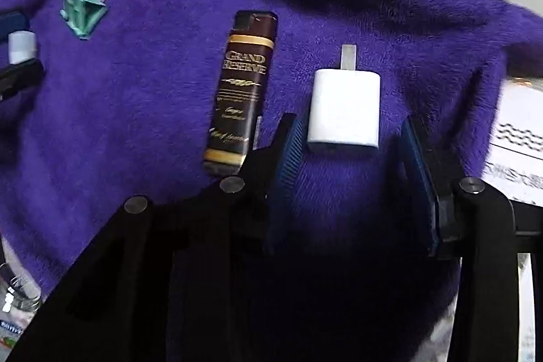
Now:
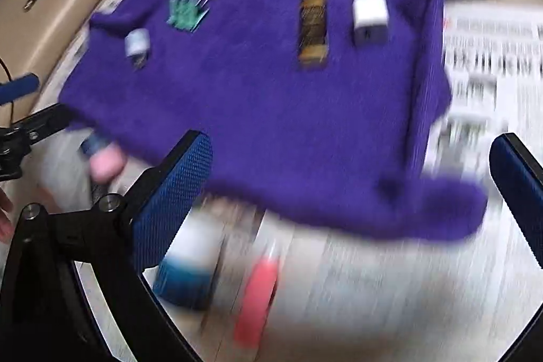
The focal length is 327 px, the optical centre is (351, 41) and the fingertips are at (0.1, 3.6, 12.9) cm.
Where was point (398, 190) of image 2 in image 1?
out of view
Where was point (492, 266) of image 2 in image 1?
out of view
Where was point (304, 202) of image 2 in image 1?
out of view
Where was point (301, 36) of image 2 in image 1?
[217, 107]
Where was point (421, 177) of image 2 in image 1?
out of view
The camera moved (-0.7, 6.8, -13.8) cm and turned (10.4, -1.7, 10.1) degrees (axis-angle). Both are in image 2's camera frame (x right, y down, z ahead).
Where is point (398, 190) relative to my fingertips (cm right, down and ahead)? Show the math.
Same point in image 1: out of view, so can't triangulate
Depth: about 15.5 cm
Right of the camera: about 2.4 cm
Down from the camera: about 7.7 cm
Offset = (right, down, depth) - fingertips = (2.4, 7.7, 15.5) - (0.1, 3.6, 12.9) = (2.3, 4.1, 2.6) cm
Is that point where the fingertips would close? no
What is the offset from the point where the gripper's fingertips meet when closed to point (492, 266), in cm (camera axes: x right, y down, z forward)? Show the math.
Same point in image 1: out of view, so can't triangulate
Depth: about 14.7 cm
Right of the camera: about 8.4 cm
Down from the camera: about 13.4 cm
Offset = (right, down, depth) - fingertips = (8.4, 13.4, 14.7) - (0.1, 3.6, 12.9) = (8.3, 9.8, 1.8) cm
Is that point where the fingertips would close? no
